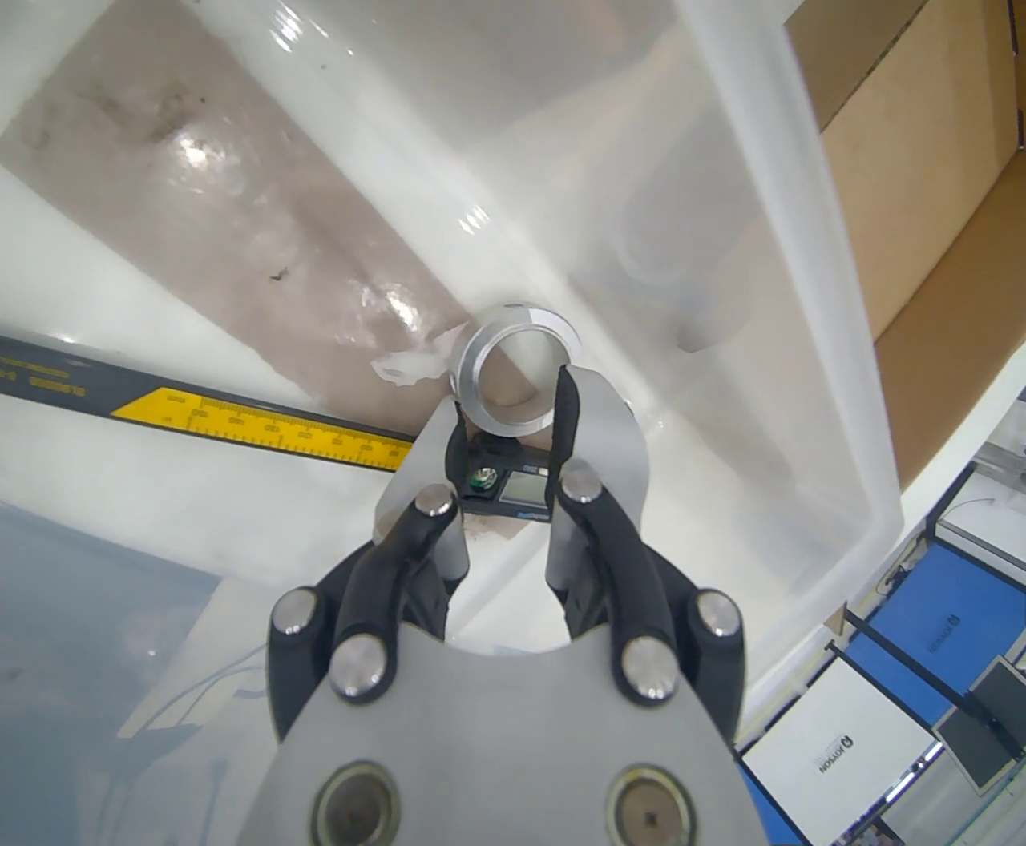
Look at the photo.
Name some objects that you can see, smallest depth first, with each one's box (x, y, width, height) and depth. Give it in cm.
1. translucent plastic bin: [0, 0, 900, 686], 10.2 cm
2. silver metal ring: [450, 304, 130, 133], 15.0 cm

